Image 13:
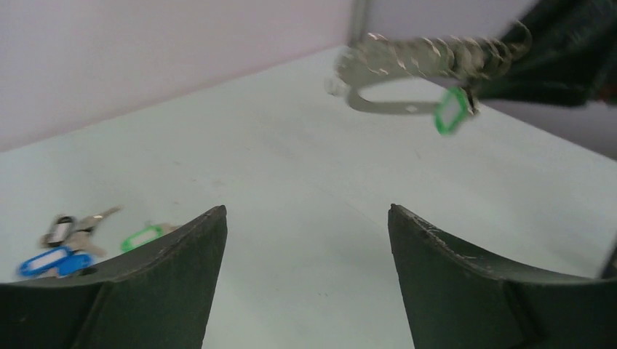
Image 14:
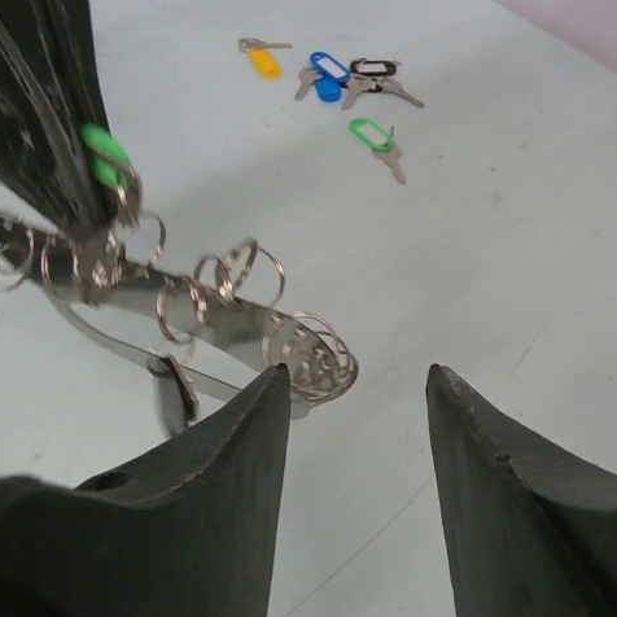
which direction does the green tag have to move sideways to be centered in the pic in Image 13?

left

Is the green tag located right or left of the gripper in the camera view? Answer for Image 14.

left

